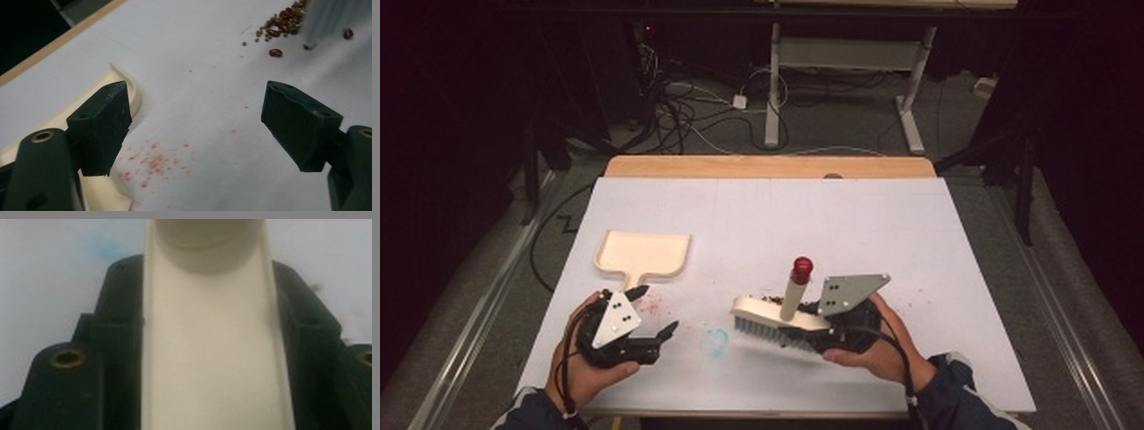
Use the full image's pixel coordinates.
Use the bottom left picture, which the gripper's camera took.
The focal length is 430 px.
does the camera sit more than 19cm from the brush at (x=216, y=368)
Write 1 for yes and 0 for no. 0
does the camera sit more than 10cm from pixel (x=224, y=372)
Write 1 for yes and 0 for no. 0
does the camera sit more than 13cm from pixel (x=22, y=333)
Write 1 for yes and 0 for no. 1
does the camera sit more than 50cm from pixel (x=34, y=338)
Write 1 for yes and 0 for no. 0
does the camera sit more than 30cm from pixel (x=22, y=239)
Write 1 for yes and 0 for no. 0
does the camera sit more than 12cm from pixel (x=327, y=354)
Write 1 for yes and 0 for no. 0
